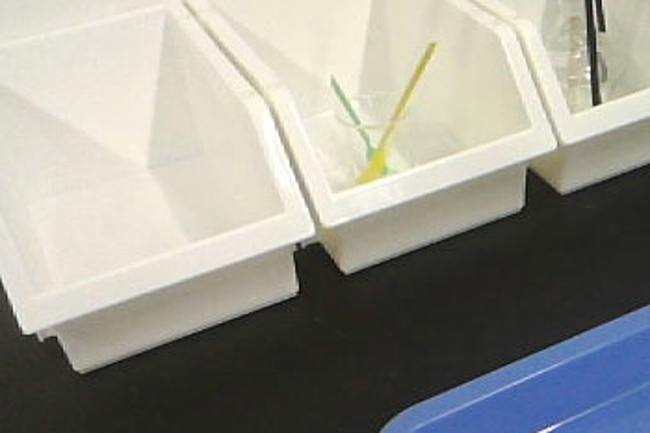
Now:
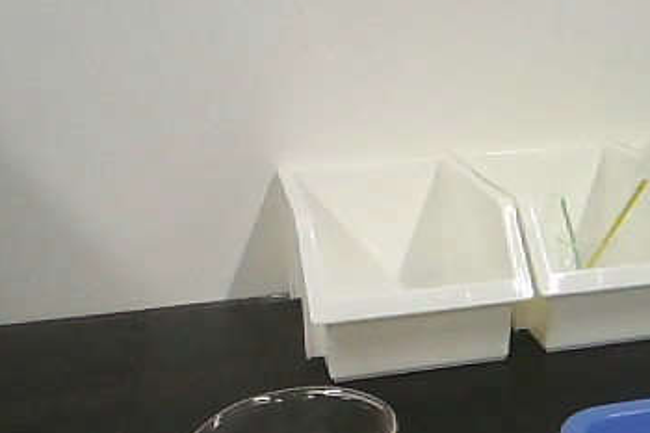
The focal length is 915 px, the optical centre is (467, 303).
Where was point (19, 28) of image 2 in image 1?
out of view
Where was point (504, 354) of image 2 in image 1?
[294, 290]
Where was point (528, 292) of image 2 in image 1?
[307, 228]
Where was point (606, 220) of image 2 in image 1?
[393, 57]
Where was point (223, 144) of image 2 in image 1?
out of view
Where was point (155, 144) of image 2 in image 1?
out of view
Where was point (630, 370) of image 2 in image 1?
[444, 292]
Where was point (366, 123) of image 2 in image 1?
out of view
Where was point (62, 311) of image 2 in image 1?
out of view
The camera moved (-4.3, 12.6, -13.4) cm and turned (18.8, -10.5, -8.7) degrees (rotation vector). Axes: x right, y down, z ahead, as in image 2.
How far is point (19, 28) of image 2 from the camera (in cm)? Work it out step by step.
In image 1: out of view, so can't triangulate
Depth by eye ≈ 70.8 cm
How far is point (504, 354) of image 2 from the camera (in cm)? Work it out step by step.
In image 1: (294, 290)
Lens distortion: small
With the camera's turn undone = (294, 290) rotated by (-18.8, 10.5, 8.7) degrees = (441, 583)
Shift in y = 583 − 354 = 229 px
Pixels from centre = 583 − 303 = 280 px
Depth = (focal length × move down − pixels from centre × move ahead) ÷ shift = (915 × 12.6 − 280 × (-13.4)) ÷ 229 = (11529 − (-3752)) ÷ 229 = 15281 ÷ 229 = 66.7 cm
